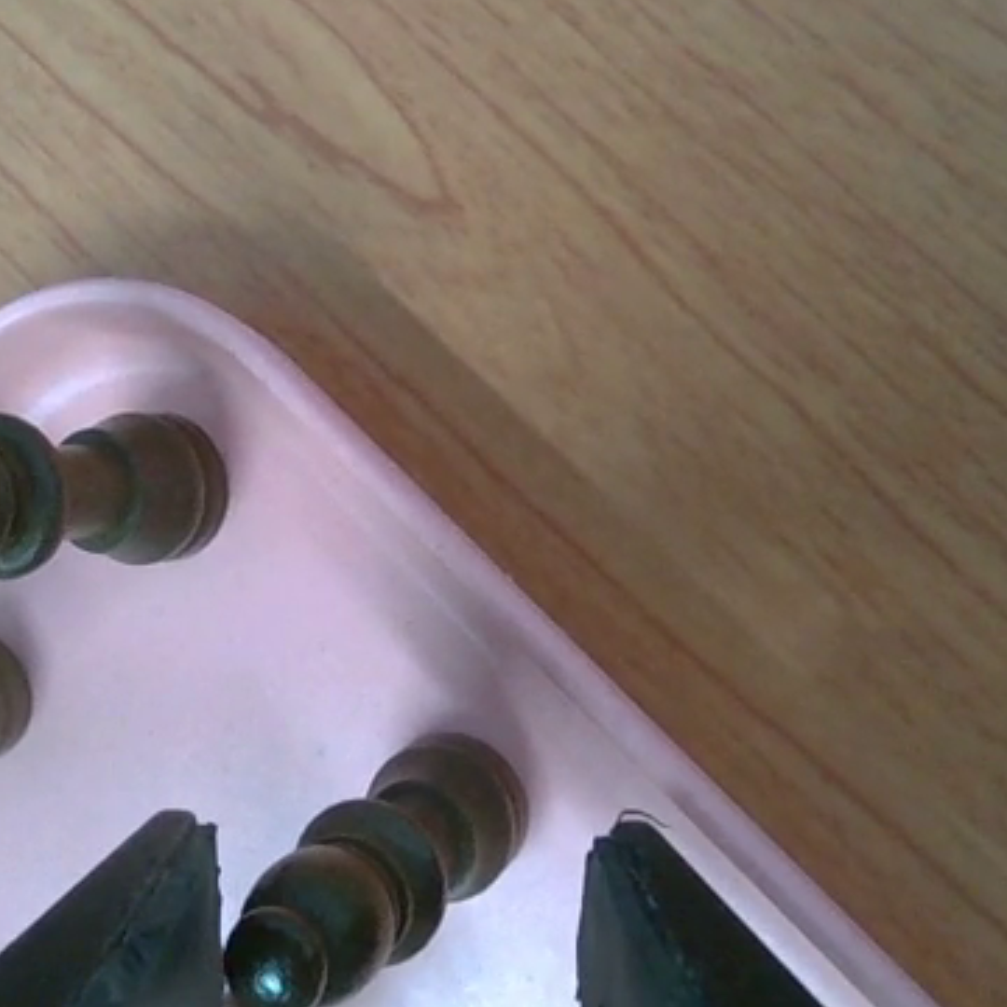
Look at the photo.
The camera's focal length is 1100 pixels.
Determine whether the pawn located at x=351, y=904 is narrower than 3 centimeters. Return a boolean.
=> True
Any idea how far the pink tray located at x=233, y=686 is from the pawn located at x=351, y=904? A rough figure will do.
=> 5 centimeters
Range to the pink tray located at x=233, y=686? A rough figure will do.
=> 13 centimeters
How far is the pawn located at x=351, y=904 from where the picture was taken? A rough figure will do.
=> 9 centimeters
